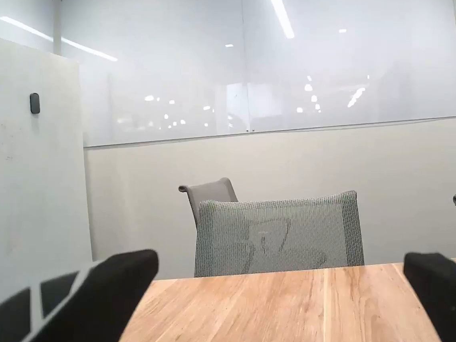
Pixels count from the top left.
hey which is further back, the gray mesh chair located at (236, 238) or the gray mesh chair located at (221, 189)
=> The gray mesh chair located at (221, 189)
